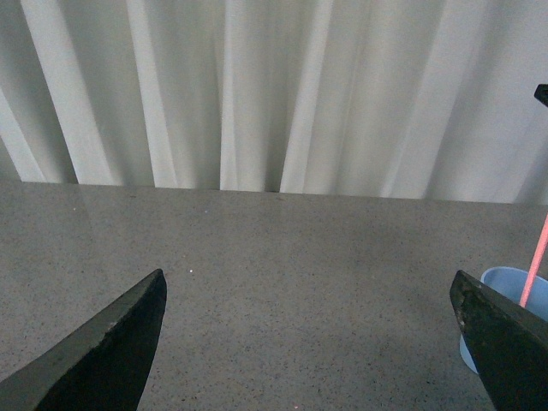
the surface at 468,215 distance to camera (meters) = 0.635
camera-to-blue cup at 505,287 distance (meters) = 0.357
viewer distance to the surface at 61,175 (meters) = 0.687
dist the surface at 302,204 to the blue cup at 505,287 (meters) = 0.359
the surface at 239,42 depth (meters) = 0.506
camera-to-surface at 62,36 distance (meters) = 0.510
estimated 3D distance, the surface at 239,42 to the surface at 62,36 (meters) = 0.268
